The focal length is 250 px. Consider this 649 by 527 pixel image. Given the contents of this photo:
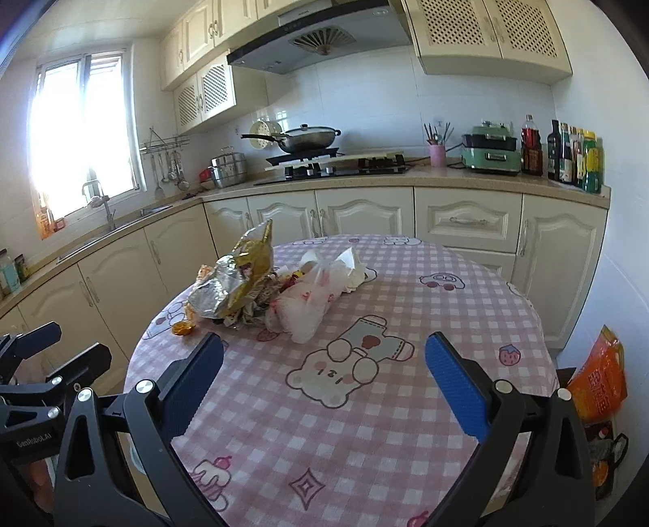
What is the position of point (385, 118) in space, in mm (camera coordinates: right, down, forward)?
(353, -836, 1229)

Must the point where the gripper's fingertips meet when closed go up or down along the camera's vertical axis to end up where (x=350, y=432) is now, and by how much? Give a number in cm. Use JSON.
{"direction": "down", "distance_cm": 9.8}

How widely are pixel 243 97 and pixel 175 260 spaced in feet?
3.672

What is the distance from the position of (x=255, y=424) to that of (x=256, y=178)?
188.5cm

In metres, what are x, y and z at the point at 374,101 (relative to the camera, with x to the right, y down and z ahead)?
(0.293, -0.940, 1.207)

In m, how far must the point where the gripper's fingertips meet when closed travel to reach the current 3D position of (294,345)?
0.159

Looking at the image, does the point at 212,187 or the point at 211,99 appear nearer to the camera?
the point at 211,99

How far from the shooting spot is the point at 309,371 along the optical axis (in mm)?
236

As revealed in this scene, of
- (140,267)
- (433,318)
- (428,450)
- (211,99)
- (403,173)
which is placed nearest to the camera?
(428,450)

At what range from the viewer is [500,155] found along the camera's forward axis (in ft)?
2.249

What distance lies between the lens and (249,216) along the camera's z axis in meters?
1.264

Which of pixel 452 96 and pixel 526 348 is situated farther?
pixel 452 96

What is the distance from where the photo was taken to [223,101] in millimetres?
1311

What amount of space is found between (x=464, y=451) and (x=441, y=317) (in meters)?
0.171

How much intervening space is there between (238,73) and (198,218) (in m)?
1.007

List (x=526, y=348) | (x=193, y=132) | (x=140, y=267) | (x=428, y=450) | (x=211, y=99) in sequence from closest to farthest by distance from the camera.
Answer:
(x=428, y=450), (x=526, y=348), (x=140, y=267), (x=211, y=99), (x=193, y=132)

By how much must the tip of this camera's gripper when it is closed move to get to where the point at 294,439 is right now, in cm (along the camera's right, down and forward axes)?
(-2.5, 10.5, 3.7)

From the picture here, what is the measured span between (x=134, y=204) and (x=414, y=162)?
1.916 meters

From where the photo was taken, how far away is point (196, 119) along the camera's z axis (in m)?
1.492

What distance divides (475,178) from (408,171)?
0.314 m

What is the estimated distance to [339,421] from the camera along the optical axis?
7.03 inches

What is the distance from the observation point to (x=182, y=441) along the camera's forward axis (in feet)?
0.522

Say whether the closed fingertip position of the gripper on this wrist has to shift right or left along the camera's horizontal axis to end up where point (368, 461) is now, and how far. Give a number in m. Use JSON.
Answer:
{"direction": "right", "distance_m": 0.032}

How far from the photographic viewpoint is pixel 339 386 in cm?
21.5

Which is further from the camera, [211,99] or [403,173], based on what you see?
[211,99]

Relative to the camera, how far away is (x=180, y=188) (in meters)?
1.757

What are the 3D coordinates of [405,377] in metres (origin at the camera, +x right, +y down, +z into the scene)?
(0.076, 0.106, 0.211)
